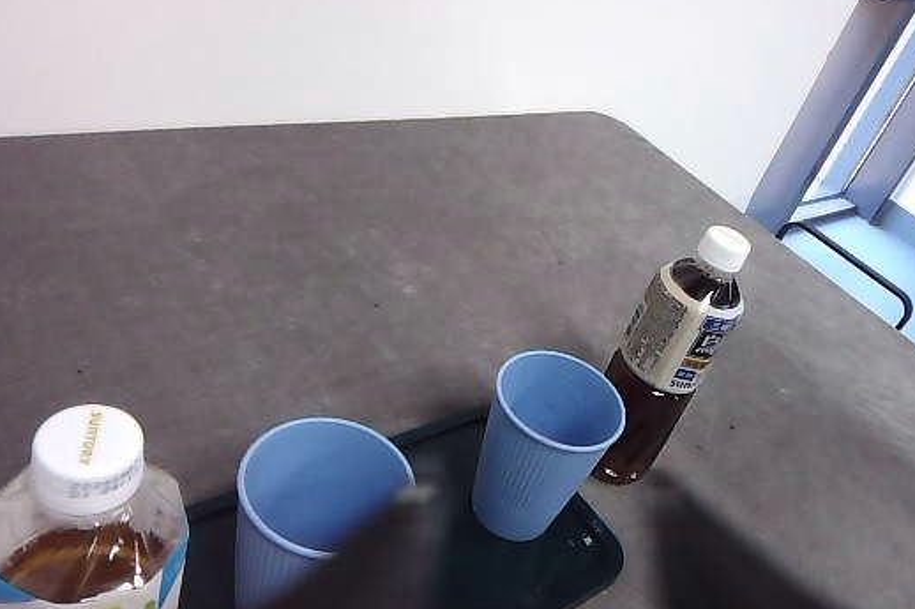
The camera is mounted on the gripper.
the jasmine bottle at (80, 567) distance from lens	25.1 cm
sideways move to the jasmine bottle at (80, 567)	left 14.5 cm
the jasmine bottle at (80, 567) offset above or below gripper aim (wrist camera)	down 9.4 cm
